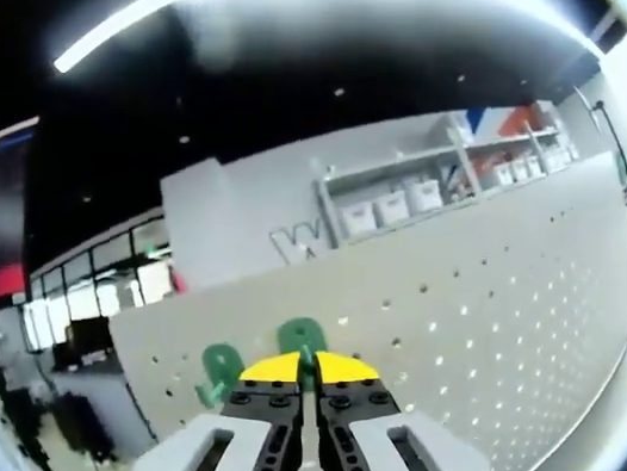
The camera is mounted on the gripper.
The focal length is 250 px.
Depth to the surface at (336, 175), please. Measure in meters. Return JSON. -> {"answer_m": 2.12}
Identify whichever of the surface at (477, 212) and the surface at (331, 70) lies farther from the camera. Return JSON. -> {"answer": "surface at (331, 70)"}
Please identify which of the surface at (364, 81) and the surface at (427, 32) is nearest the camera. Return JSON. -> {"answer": "surface at (427, 32)"}
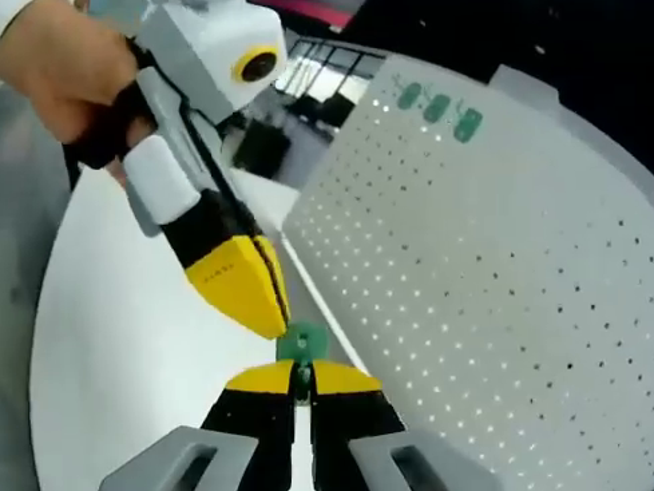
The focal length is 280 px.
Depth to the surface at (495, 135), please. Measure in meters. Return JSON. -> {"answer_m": 0.26}
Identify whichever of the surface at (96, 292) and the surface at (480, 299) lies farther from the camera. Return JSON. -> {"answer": "surface at (480, 299)"}
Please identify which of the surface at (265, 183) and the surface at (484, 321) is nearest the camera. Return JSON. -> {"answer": "surface at (484, 321)"}
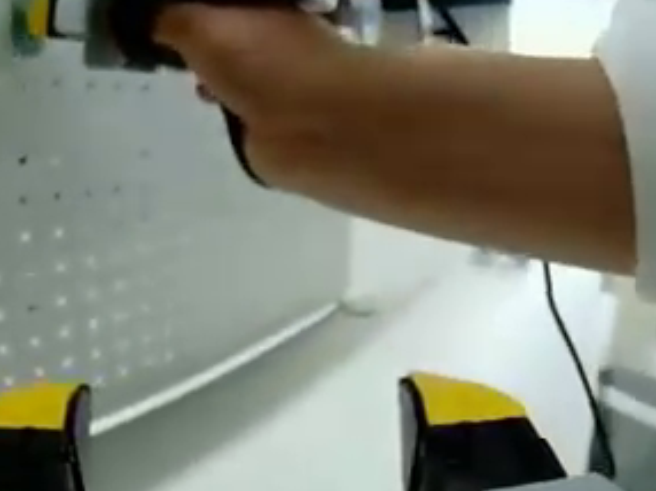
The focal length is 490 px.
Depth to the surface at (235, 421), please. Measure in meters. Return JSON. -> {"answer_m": 0.41}
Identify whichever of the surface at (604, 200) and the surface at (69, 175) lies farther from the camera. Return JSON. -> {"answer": "surface at (69, 175)"}
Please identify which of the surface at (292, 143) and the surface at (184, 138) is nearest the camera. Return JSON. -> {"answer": "surface at (292, 143)"}
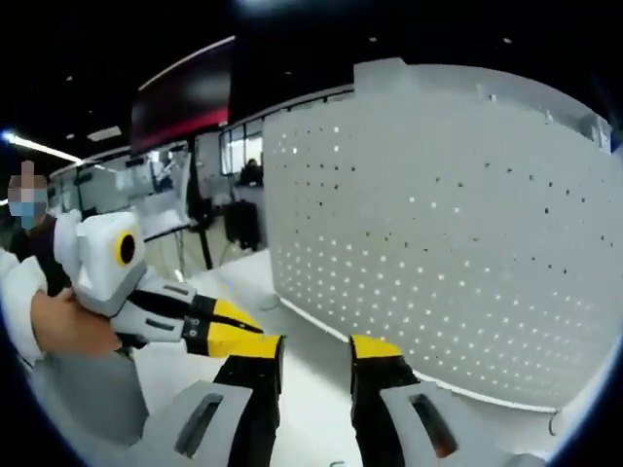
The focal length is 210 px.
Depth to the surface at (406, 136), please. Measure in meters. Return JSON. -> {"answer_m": 0.18}
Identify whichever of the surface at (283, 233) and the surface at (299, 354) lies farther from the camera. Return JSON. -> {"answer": "surface at (283, 233)"}
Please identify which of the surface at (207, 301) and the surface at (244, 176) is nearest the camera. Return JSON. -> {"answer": "surface at (207, 301)"}
